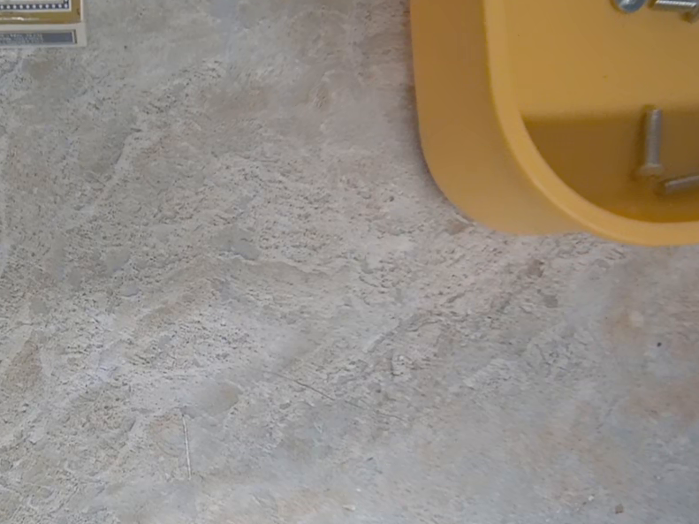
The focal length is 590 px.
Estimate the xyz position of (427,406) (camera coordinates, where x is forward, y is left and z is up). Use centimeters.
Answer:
(24.6, -2.7, -5.2)

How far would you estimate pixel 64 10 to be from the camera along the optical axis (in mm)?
189

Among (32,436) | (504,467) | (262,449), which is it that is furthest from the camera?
(504,467)

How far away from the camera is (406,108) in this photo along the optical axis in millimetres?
250

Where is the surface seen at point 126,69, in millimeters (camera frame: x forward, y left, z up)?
(213, 80, 67)

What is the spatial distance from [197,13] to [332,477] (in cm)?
17.0

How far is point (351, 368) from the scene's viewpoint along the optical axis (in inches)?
9.32

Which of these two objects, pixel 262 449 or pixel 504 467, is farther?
pixel 504 467

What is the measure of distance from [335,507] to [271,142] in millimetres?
131

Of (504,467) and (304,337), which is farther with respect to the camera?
(504,467)

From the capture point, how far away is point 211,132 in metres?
0.22

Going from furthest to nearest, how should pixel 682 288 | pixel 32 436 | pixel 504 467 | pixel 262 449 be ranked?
pixel 682 288
pixel 504 467
pixel 262 449
pixel 32 436

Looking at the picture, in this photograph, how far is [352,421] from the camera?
9.28 inches

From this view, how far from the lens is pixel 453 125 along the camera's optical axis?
215 mm

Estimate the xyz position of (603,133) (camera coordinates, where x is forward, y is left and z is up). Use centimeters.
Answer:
(27.2, -8.5, 4.2)

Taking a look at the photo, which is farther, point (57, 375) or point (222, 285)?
point (222, 285)

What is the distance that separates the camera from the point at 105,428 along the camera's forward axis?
20.1cm

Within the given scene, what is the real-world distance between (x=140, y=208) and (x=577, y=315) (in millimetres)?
170

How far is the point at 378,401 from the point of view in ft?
0.79

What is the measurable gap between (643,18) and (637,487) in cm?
16.3

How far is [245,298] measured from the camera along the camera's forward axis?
224mm

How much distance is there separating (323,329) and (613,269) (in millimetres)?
112
